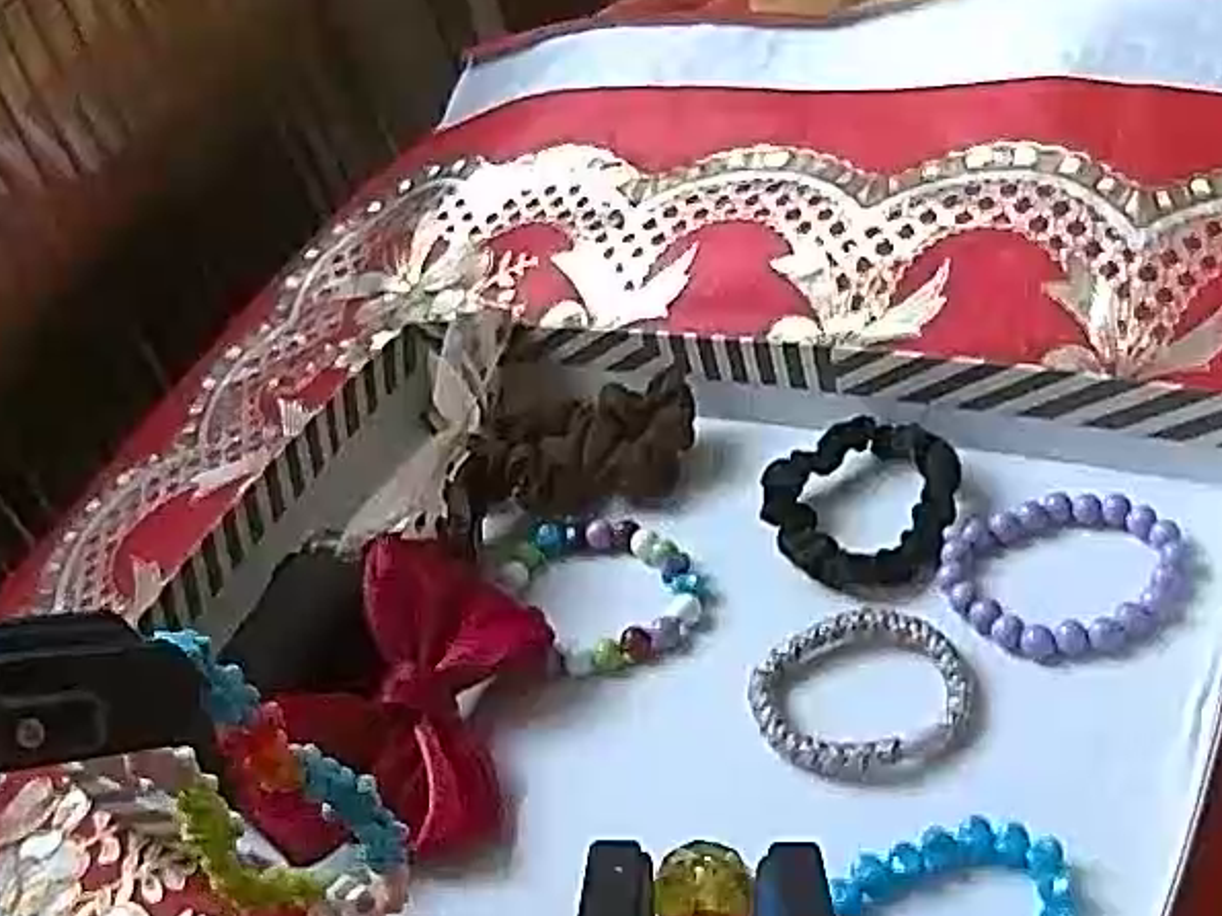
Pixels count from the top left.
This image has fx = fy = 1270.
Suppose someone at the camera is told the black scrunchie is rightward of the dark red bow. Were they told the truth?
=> Yes.
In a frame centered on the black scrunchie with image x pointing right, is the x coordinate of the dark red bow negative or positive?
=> Negative.
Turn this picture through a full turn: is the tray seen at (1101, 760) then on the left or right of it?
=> Right.
